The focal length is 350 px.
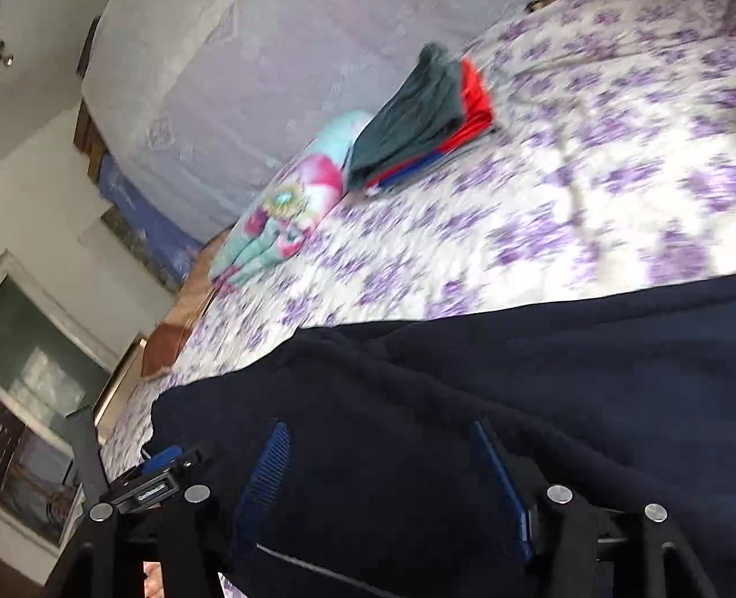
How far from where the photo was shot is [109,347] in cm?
147.1

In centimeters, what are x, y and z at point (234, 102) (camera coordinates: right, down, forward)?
(-38.1, -56.9, 84.4)

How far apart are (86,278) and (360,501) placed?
6.497 feet

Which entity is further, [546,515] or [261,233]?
[261,233]

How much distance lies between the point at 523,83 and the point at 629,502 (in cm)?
58.5

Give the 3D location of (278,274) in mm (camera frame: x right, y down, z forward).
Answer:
(-158, -46, 611)

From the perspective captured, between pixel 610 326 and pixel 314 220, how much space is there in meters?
0.534

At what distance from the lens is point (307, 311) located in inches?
16.90

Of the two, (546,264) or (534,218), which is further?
(534,218)

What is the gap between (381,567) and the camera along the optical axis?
5.08 inches

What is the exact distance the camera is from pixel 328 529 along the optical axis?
0.534 ft

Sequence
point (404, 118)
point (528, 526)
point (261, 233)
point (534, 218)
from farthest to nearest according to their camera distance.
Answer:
point (261, 233) > point (404, 118) > point (534, 218) > point (528, 526)

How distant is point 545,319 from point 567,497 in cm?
11.0

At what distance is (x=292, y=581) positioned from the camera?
148 mm

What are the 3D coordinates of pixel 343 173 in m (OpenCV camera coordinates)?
(-0.049, -0.254, 0.681)

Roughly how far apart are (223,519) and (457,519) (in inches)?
4.12

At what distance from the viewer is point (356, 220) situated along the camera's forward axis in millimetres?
537

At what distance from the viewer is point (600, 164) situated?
231 mm

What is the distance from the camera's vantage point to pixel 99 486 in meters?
0.195

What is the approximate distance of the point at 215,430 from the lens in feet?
1.010

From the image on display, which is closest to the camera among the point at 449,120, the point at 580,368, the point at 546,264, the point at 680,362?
the point at 680,362

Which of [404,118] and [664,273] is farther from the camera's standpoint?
[404,118]

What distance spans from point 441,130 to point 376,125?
0.169 m
